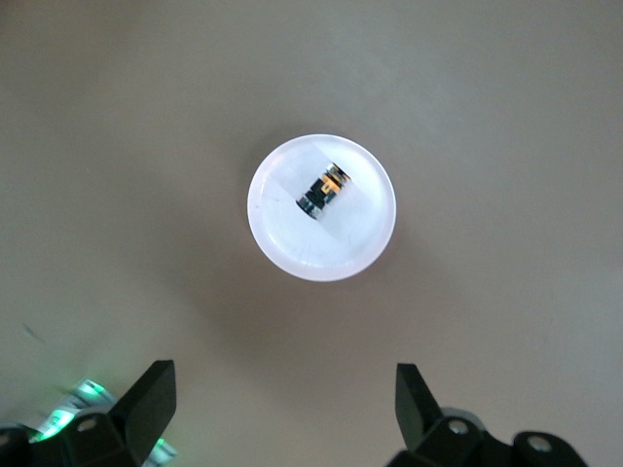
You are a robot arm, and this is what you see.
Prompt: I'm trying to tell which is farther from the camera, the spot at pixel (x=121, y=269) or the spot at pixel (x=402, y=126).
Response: spot at pixel (x=121, y=269)

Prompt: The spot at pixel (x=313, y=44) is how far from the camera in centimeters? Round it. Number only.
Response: 43

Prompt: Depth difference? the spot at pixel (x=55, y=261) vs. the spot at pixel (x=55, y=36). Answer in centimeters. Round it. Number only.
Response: 9

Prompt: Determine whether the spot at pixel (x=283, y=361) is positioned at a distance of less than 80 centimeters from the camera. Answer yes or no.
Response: Yes.

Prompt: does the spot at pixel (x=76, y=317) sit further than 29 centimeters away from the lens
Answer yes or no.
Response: Yes.

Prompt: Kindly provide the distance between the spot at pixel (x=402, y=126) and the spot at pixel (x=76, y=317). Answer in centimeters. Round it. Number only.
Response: 55

